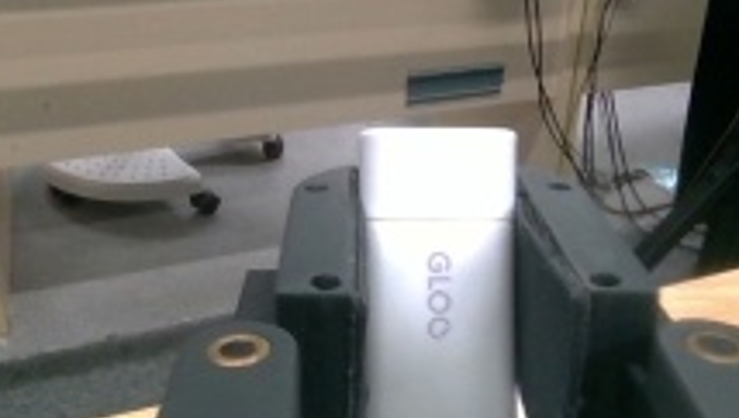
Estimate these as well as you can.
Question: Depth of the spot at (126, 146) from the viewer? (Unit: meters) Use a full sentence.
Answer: In this image, the depth of the spot at (126, 146) is roughly 1.28 meters.

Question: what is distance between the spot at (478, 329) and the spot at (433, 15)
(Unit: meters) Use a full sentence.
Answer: The Euclidean distance from the spot at (478, 329) to the spot at (433, 15) measures 1.34 meters.

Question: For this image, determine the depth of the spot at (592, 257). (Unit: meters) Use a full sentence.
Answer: The camera is separated from the spot at (592, 257) by 0.08 meters.

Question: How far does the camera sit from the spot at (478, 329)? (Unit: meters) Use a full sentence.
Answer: Relative to the camera, the spot at (478, 329) sits at a depth of 0.09 meters.

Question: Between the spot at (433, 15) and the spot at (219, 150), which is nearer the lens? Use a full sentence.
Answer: Looking at the spot at (219, 150) and the spot at (433, 15), what sits nearer the lens is the spot at (433, 15).

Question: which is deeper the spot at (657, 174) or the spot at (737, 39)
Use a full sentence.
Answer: For the spot at (657, 174) versus the spot at (737, 39), the deeper object is the spot at (657, 174).

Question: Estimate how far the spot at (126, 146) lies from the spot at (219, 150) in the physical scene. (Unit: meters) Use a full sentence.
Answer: distance from the spot at (219, 150) to the spot at (126, 146) is roughly 0.79 meters

